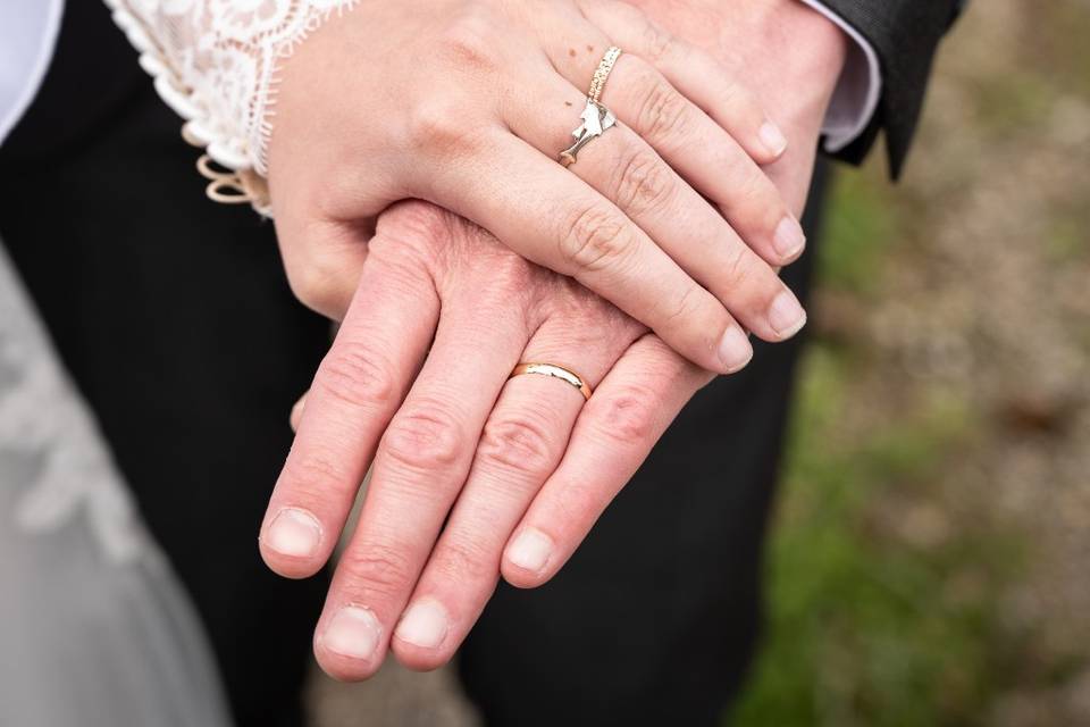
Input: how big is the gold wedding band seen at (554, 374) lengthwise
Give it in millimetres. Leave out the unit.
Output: 21
